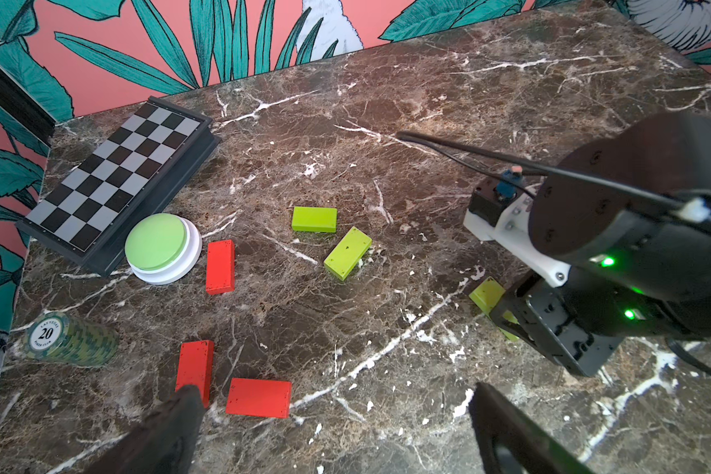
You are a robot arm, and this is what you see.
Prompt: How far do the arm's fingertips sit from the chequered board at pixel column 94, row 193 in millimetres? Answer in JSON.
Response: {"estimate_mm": 428}

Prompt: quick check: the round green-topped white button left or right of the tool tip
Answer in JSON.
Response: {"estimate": "left"}

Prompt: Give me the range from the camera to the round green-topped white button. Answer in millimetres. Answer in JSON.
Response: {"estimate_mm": 339}

